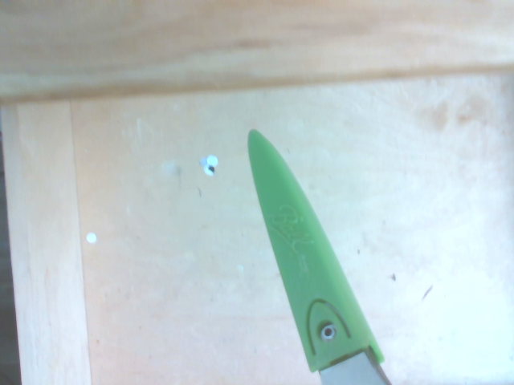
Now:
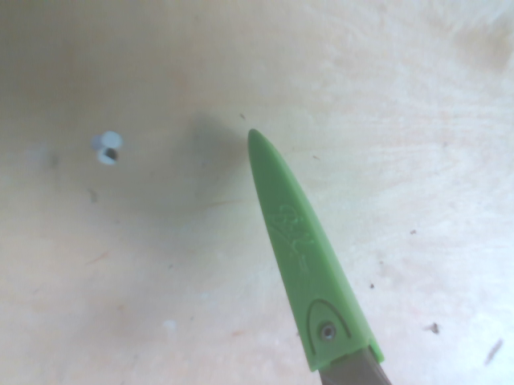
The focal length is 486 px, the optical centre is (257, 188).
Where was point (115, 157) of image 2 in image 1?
[213, 170]
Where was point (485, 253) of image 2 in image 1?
[425, 236]
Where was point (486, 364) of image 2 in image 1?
[422, 299]
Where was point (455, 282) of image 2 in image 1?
[406, 252]
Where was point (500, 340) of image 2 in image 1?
[431, 285]
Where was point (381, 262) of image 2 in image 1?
[364, 238]
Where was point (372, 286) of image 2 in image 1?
[358, 252]
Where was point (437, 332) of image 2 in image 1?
[394, 279]
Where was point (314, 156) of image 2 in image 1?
[329, 176]
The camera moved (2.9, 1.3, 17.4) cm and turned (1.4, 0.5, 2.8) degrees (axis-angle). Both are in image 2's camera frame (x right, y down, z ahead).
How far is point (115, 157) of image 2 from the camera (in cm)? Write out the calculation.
In image 1: (213, 170)
Lens distortion: small
With the camera's turn undone = (213, 170) rotated by (-1.4, -0.5, -2.8) degrees = (208, 184)
Shift in x = 208 - 115 = 93 px
Pixels from centre = 208 - 257 = -49 px
Depth = (focal length × move right - pixels from centre × move ahead) / shift = (486 × 2.9 - (-49) × 17.4) / 93 = (1409.4 - (-852.6)) / 93 = 2262 / 93 = 24.3 cm
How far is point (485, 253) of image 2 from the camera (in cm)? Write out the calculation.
In image 1: (425, 236)
Lens distortion: small
With the camera's turn undone = (425, 236) rotated by (-1.4, -0.5, -2.8) degrees = (423, 240)
Shift in x = 423 - 485 = -62 px
Pixels from centre = 423 - 257 = 166 px
Depth = (focal length × move right - pixels from centre × move ahead) / shift = (486 × 2.9 - 166 × 17.4) / (-62) = (1409.4 - 2888.4) / (-62) = -1479 / (-62) = 23.9 cm
